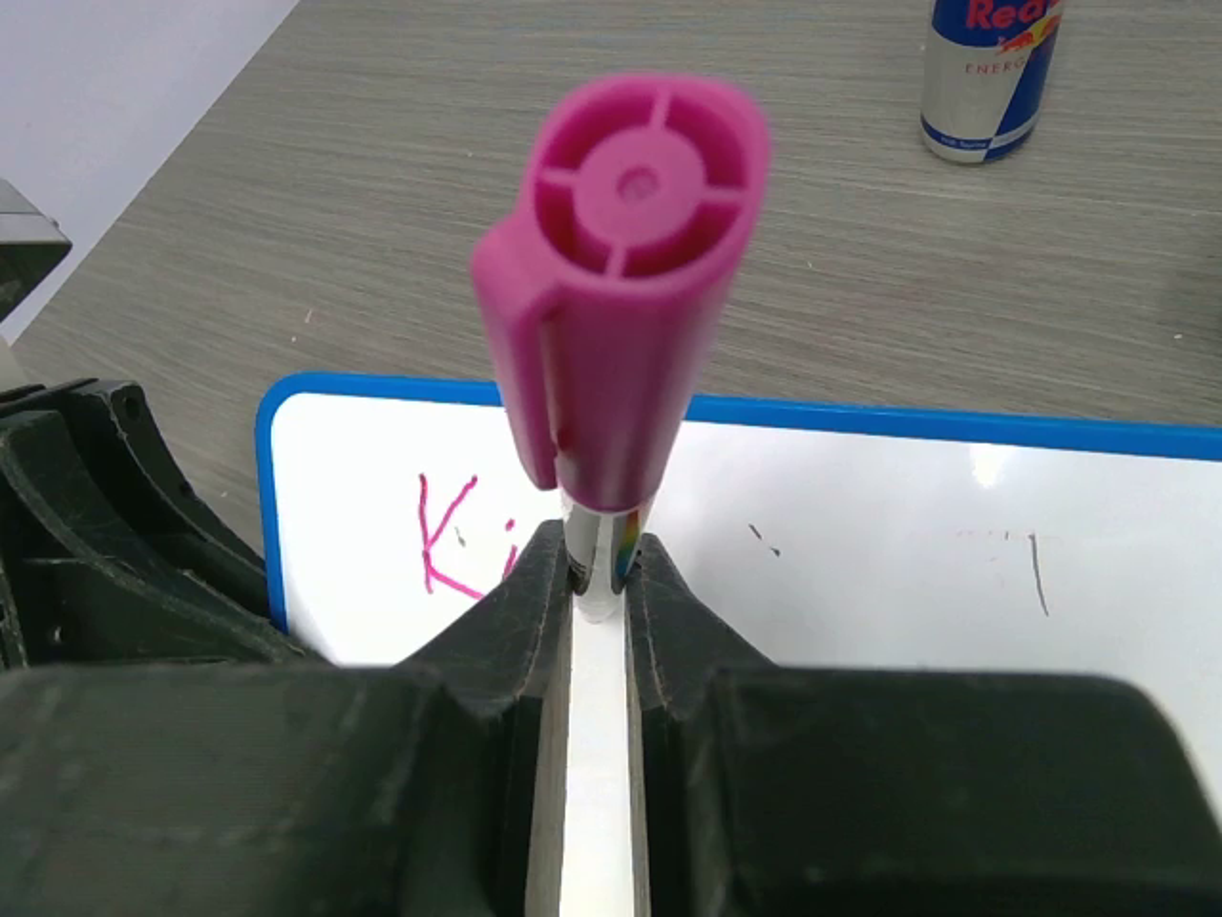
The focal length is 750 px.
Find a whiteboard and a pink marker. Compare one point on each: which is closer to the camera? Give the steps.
Whiteboard: pixel (867, 549), depth ≈ 17.2 cm
Pink marker: pixel (604, 276), depth ≈ 4.6 cm
Depths: 4.6 < 17.2
Answer: pink marker
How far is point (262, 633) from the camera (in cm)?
22.4
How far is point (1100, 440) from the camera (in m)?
0.150
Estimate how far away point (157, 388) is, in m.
0.461
